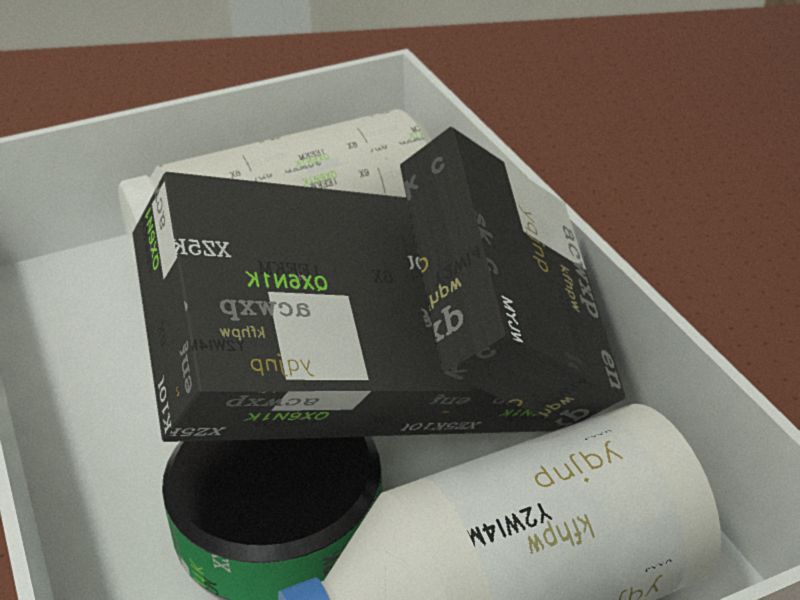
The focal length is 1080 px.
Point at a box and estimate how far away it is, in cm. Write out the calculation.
Position in the image: (507, 283)
Edge pixels: (453, 128), (544, 417)
Span in the image = √((544 − 453)² + (417 − 128)²) = 303 px
True span ≈ 11.2 cm
Distance = focal length × true span / span in the image = 1080 × 11.2 / 303 = 39.9 cm
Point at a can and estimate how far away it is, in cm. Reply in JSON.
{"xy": [267, 509], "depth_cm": 40.1}
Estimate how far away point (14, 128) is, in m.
0.700
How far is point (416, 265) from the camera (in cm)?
42.8
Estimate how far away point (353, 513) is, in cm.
40.0
